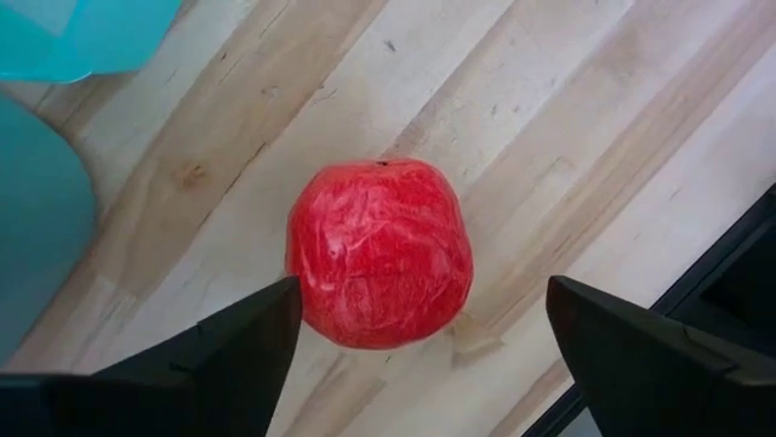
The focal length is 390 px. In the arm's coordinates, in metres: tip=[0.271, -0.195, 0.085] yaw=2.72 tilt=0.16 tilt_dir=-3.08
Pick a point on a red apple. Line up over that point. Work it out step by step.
Red apple: at (378, 254)
Where the gripper would land: (411, 258)
Gap right in the image: about -0.011 m
Gap up in the image: about 0.002 m
Image right, in the arm's axes = (cos(yaw), sin(yaw)) = (cos(2.72), sin(2.72)) = (-0.912, 0.409)
Image up, in the arm's axes = (-sin(yaw), cos(yaw)) = (-0.409, -0.912)
Move = gap right * image right + gap up * image up = -0.011 * (-0.912, 0.409) + 0.002 * (-0.409, -0.912) = (0.009, -0.006) m
New position = tip + move = (0.271, -0.195) + (0.009, -0.006) = (0.280, -0.201) m
Distance to move = sqrt(0.009^2 + (-0.006)^2) = 0.011 m
Lined up before moving (within 0.02 m)? 0.011 < 0.02, so yes
